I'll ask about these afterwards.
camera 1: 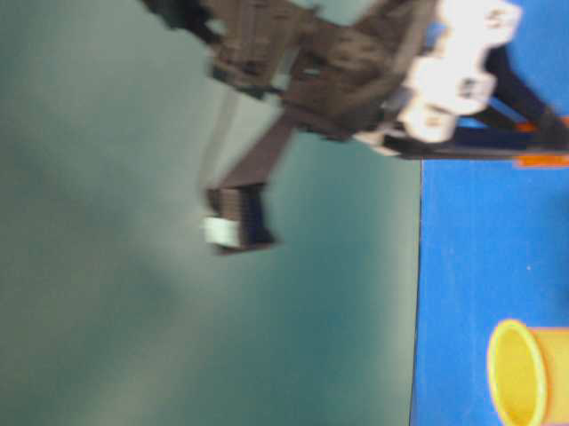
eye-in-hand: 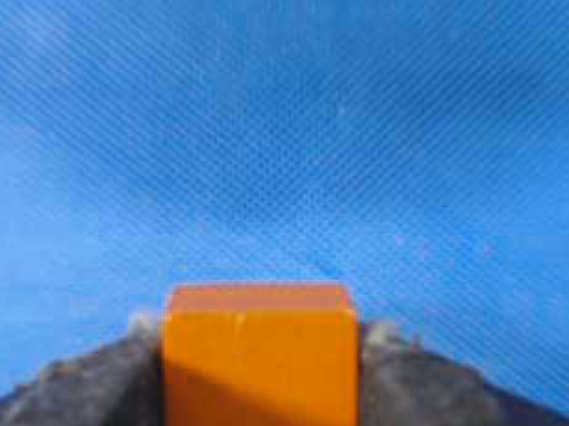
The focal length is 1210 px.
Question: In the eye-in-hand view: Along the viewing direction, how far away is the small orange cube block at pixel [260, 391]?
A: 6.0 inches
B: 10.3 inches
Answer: A

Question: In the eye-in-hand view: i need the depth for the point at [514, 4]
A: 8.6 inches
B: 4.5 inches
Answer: A

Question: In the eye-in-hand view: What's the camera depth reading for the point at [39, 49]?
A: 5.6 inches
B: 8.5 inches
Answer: B

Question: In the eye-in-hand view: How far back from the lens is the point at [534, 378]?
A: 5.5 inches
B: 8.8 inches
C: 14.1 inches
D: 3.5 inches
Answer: B

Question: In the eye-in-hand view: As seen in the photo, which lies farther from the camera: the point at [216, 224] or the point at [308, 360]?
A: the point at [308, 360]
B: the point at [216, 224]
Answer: B

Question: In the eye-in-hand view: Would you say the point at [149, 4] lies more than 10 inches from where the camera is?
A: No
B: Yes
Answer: A

